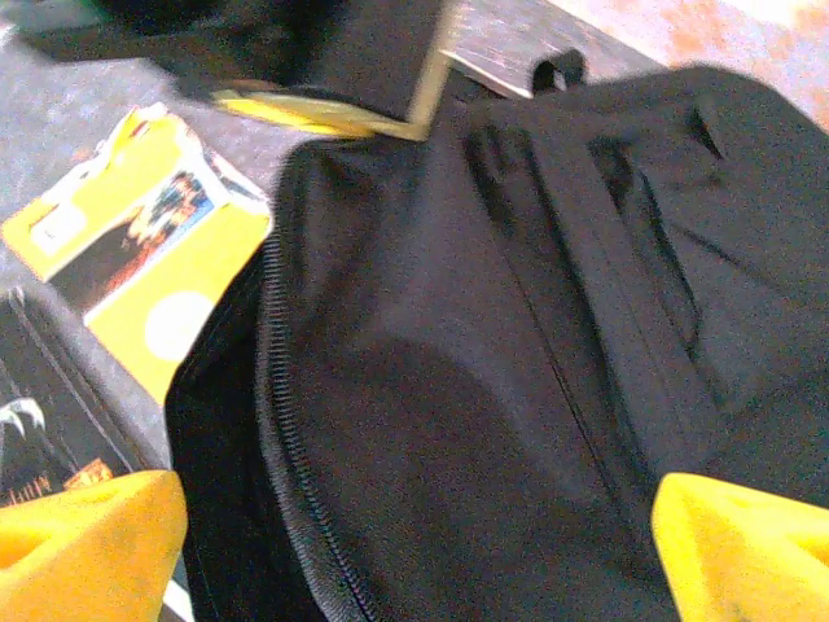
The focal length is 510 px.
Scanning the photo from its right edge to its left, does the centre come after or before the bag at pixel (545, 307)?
after

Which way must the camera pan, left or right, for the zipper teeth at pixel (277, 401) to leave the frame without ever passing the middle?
right

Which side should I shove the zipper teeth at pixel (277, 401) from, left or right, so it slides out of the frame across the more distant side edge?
left

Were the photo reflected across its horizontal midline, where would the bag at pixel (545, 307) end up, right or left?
right

